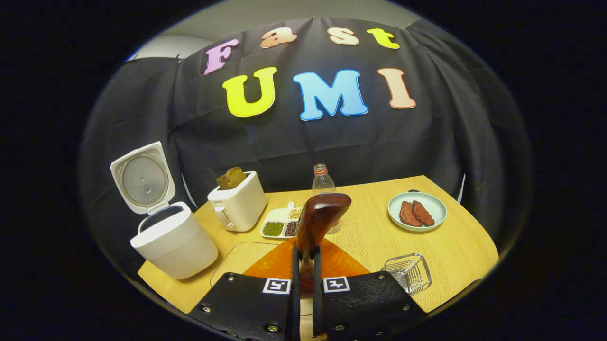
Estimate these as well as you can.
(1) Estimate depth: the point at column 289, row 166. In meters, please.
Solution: It's about 0.861 m away.
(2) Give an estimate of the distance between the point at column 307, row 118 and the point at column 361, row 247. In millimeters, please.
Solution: About 701 mm apart.
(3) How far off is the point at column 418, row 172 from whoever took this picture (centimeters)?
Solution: About 72.5 cm.
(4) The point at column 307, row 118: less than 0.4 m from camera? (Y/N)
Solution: N
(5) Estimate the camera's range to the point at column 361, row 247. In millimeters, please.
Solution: I'd say 338 mm.
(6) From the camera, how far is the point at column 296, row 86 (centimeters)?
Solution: About 70.2 cm from the camera.
